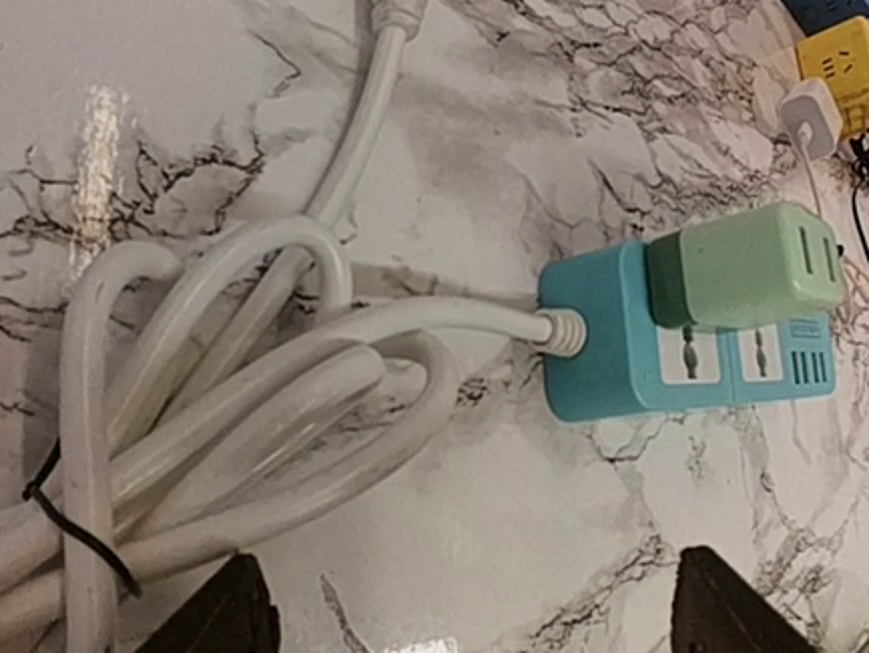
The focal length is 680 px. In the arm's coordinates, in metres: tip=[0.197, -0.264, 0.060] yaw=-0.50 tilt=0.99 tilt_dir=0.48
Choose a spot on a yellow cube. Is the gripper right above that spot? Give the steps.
Yellow cube: pixel (847, 57)
Where the gripper would land: (305, 550)
Error right in the image ≈ 0.359 m
Error up in the image ≈ 0.269 m
Image right, in the arm's axes = (cos(yaw), sin(yaw)) = (cos(-0.50), sin(-0.50)) = (0.878, -0.479)
Image up, in the arm's axes = (-sin(yaw), cos(yaw)) = (0.479, 0.878)
Move = error right * image right + error up * image up = 0.359 * (0.878, -0.479) + 0.269 * (0.479, 0.878) = (0.444, 0.064) m
New position = tip + move = (0.197, -0.264) + (0.444, 0.064) = (0.641, -0.200) m
Distance to move = sqrt(0.444^2 + 0.064^2) = 0.449 m
Lined up (within 0.02 m)? 0.449 >= 0.02, so no
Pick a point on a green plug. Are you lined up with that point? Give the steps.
Green plug: pixel (755, 268)
Where the gripper would land: (305, 550)
Error right in the image ≈ 0.086 m
Error up in the image ≈ 0.064 m
Image right, in the arm's axes = (cos(yaw), sin(yaw)) = (cos(-0.50), sin(-0.50)) = (0.878, -0.479)
Image up, in the arm's axes = (-sin(yaw), cos(yaw)) = (0.479, 0.878)
Move = error right * image right + error up * image up = 0.086 * (0.878, -0.479) + 0.064 * (0.479, 0.878) = (0.106, 0.015) m
New position = tip + move = (0.197, -0.264) + (0.106, 0.015) = (0.303, -0.249) m
Distance to move = sqrt(0.106^2 + 0.015^2) = 0.107 m
Lined up (within 0.02 m)? 0.107 >= 0.02, so no
